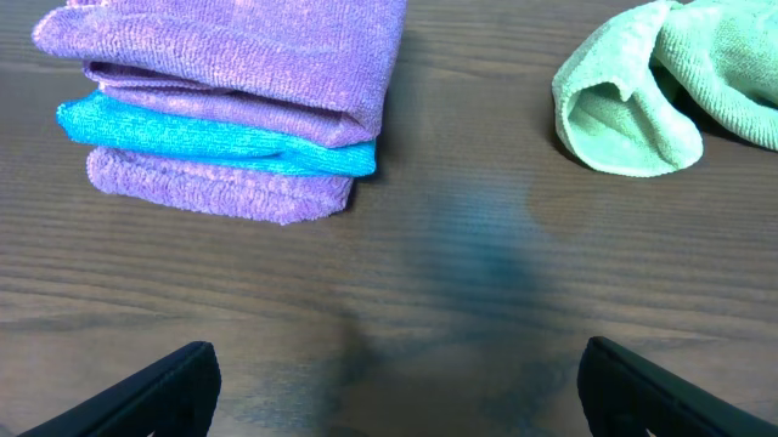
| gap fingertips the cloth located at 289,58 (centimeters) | 12.9 |
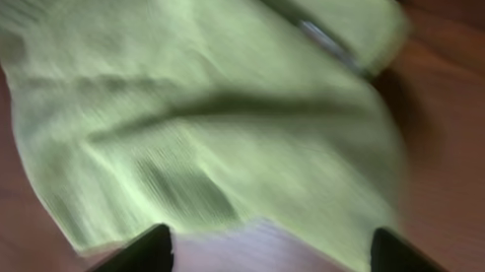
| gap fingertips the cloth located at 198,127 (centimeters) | 11.2 |
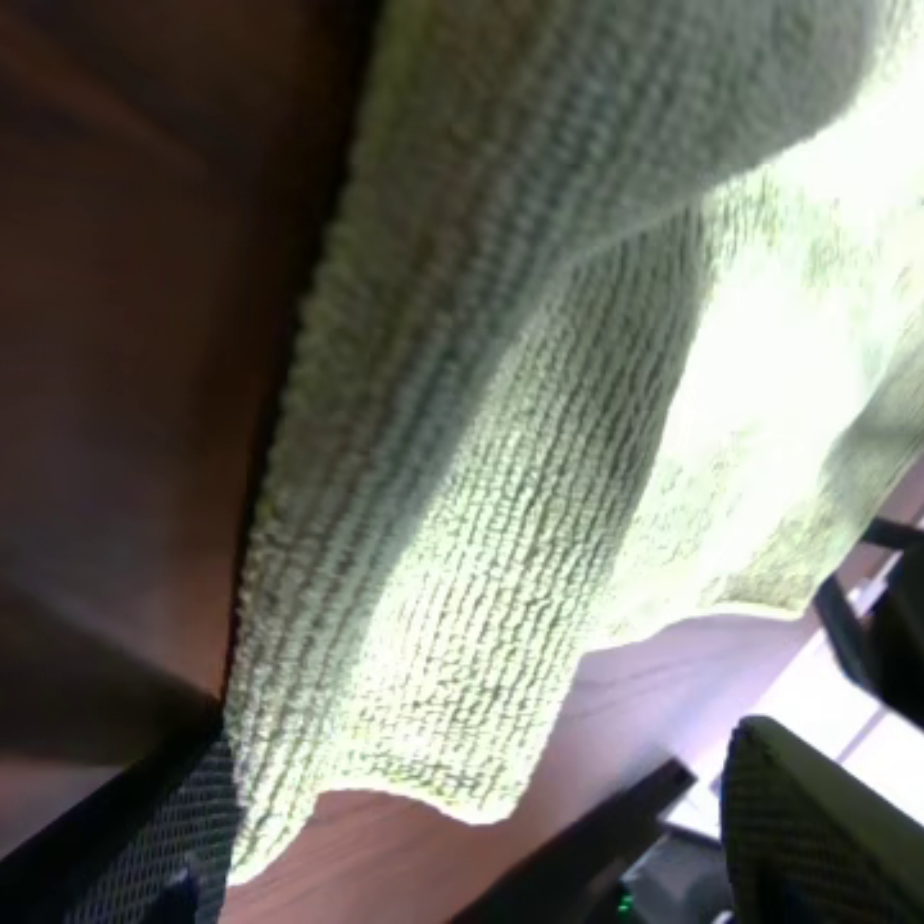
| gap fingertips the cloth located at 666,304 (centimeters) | 5.8 |
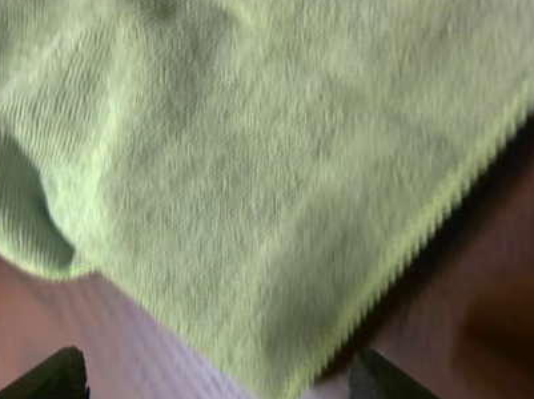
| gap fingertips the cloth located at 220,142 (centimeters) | 7.4 |
